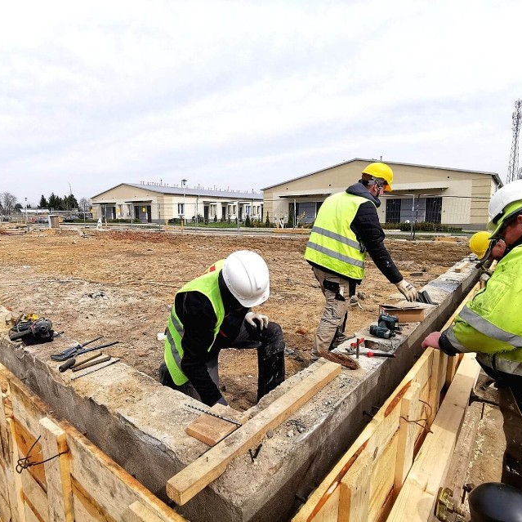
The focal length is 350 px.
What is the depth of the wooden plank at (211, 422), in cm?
173.6
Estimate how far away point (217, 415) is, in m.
1.81
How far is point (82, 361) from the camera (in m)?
2.54
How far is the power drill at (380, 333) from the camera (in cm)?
293.6
